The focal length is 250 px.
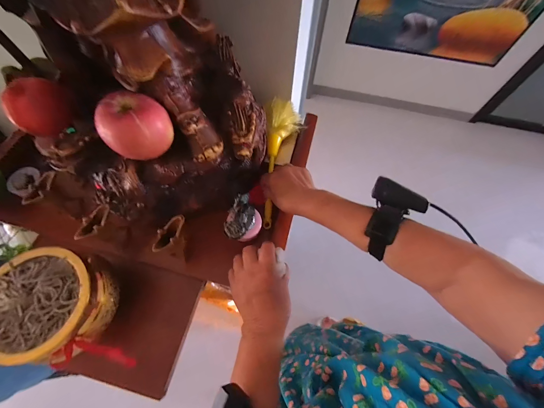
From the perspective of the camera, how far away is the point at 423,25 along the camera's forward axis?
1.284 meters

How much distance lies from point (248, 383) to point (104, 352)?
240 mm

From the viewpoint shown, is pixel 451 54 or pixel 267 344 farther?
pixel 451 54

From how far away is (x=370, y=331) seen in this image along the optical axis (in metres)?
0.581

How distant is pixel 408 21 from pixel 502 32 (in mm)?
432

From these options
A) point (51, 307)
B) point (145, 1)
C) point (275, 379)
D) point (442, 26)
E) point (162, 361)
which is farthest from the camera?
point (442, 26)

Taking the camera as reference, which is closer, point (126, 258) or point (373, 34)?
point (126, 258)

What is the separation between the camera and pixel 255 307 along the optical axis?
0.326 meters

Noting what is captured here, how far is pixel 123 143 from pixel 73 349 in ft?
0.989

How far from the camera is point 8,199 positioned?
1.514 feet

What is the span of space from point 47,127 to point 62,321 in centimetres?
26.1

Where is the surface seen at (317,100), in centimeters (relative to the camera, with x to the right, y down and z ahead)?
(33.2, -76.3, 180.8)

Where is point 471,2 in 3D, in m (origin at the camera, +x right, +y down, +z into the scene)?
(0.940, -0.950, 1.157)

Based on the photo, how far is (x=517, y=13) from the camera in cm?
111.0

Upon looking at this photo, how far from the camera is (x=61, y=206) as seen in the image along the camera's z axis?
439 millimetres

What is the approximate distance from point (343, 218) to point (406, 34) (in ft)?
5.005

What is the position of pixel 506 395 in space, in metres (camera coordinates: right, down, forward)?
(0.170, 0.139, 0.179)

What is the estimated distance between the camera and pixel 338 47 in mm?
1467

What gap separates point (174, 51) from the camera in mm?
275

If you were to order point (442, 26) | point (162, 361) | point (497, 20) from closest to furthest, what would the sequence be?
point (162, 361)
point (497, 20)
point (442, 26)

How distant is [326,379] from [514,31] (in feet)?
5.691

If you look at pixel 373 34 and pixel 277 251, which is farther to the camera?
pixel 373 34

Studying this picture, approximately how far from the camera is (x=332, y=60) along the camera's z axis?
1.528 meters
